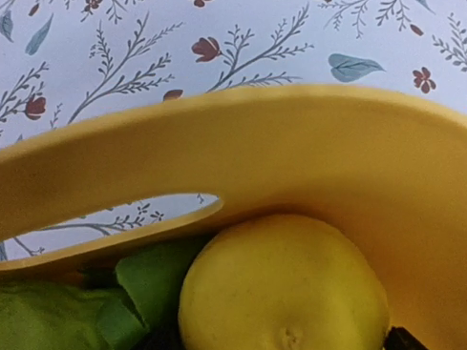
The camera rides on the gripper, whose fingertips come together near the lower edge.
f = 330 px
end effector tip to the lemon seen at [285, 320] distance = 0.02 meters.
